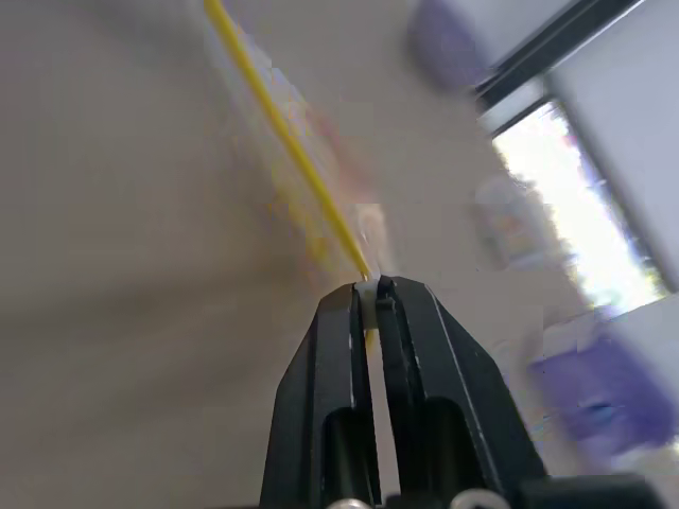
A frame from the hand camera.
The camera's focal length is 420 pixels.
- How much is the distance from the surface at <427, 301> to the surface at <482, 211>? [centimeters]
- Roughly 42.0 cm.
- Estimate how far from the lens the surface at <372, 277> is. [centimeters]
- Roughly 11.9 cm.
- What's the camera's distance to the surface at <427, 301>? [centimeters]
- Roughly 8.1 cm.
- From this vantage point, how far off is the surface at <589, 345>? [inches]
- Roughly 13.8 in.
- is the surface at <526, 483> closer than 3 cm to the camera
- No.
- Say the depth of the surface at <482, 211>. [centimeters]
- Roughly 47.0 cm.
